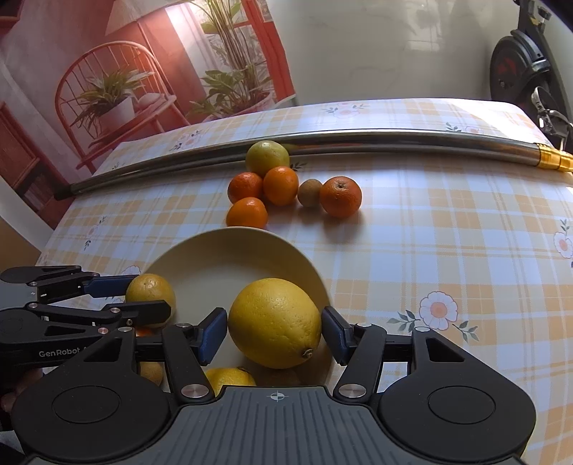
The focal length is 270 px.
Prompt: Estimate how far pixel [163, 128] lies from pixel [472, 378] in the physical scene.
Response: about 1068 mm

Prompt: Estimate how far pixel [94, 106] lies from pixel [280, 221] in the physical scene.
Response: about 889 mm

Prompt: Estimate how far pixel [345, 262] lies from pixel [310, 239] in the physical scene.
Response: about 39 mm

Prompt: Depth of pixel [94, 106] from the viewer?
Response: about 670 mm

Prompt: From the camera, how far is pixel [280, 221]?
Response: about 255 mm

Prompt: Please tell me the depth of pixel [345, 262] as seen from the camera.
Response: about 209 mm

